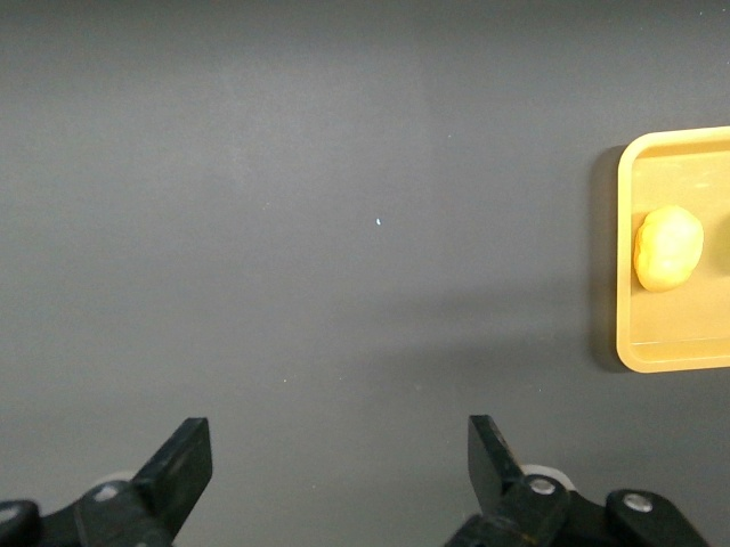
From the hand's current position, the potato is to the right.
In the camera picture, the vertical way to aim at the potato is up.
